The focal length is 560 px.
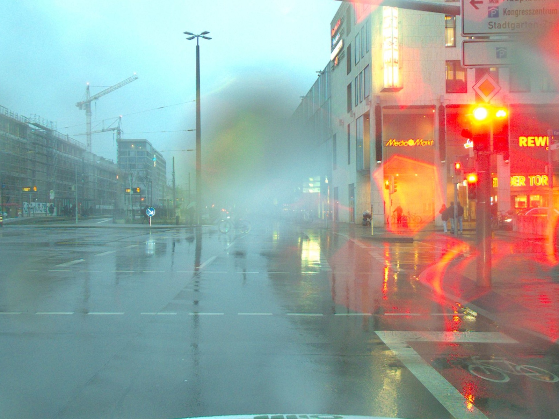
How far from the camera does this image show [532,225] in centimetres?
2600

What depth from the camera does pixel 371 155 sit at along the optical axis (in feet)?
151

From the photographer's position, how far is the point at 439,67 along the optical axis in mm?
10893

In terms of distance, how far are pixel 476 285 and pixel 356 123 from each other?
137 feet

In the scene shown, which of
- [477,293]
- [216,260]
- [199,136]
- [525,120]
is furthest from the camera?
[525,120]

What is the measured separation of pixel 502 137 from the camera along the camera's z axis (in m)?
45.6

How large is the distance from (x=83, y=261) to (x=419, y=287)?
8756mm

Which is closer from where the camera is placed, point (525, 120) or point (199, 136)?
point (199, 136)

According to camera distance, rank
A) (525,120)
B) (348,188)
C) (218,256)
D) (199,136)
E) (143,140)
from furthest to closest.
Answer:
(348,188) > (525,120) > (199,136) > (143,140) > (218,256)

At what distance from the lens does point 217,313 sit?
7.94 metres

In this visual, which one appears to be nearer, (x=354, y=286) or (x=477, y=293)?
(x=477, y=293)

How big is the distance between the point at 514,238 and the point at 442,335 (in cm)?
1879

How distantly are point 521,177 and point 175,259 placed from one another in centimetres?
3231

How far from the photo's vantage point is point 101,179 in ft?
125

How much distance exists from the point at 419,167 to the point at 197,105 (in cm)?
1952

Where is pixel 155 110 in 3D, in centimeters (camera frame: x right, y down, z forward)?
(-1010, -772, 4577)

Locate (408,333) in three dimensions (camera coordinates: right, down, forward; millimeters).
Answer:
(1585, 1452, 6980)

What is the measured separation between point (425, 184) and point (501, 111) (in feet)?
31.1

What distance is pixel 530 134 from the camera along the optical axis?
161 feet

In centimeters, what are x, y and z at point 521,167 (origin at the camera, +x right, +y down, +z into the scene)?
(2095, -350, 4917)

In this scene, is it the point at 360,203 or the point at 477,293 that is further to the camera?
the point at 360,203

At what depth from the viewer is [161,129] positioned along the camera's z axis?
128ft

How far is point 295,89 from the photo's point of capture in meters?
56.0
